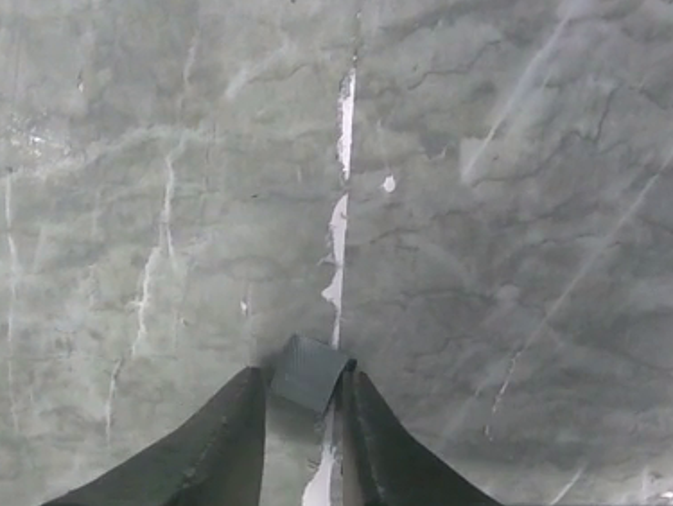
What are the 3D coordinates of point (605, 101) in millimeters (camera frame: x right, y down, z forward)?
(45, -25, 120)

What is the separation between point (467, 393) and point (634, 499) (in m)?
0.047

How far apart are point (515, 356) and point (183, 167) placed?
0.246ft

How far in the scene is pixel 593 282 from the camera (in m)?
0.134

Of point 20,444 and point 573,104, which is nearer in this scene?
point 573,104

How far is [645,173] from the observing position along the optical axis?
0.124m

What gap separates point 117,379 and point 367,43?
90 mm

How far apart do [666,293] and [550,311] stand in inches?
0.85

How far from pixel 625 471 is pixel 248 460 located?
0.274 feet

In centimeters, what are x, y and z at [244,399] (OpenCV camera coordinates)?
(-1.6, 2.6, 12.3)

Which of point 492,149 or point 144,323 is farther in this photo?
point 144,323

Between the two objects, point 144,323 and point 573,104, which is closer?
point 573,104

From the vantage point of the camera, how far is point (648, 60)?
117 millimetres

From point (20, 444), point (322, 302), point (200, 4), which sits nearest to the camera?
point (200, 4)

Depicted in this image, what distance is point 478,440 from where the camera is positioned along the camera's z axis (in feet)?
0.496

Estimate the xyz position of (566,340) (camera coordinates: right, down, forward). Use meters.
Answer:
(0.045, 0.017, 0.139)

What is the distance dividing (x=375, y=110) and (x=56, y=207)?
66 mm

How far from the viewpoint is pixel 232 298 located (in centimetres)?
14.3

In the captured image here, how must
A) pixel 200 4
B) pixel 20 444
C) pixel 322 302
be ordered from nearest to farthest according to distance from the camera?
1. pixel 200 4
2. pixel 322 302
3. pixel 20 444

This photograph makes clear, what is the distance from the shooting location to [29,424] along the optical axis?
16.3 centimetres

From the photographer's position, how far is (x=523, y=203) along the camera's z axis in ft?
0.423

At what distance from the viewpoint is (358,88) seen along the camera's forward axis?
12.4 centimetres

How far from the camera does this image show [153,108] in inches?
5.08
